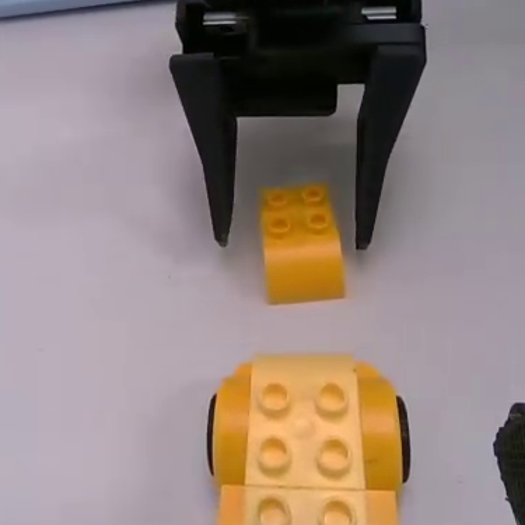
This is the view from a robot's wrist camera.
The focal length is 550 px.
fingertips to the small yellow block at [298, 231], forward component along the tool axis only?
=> 13.3 centimeters forward.
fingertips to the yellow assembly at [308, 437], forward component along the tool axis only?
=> 4.0 centimeters forward.
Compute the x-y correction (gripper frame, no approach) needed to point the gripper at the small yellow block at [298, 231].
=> The gripper should go 2.8 centimeters right and 2.5 centimeters down.
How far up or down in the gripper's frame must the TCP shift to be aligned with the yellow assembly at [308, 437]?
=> For the arm to point straight at the yellow assembly at [308, 437], its up/down shift in gripper coordinates is 4.3 centimeters down.
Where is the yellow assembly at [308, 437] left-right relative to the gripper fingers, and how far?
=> 2.1 centimeters right or so.
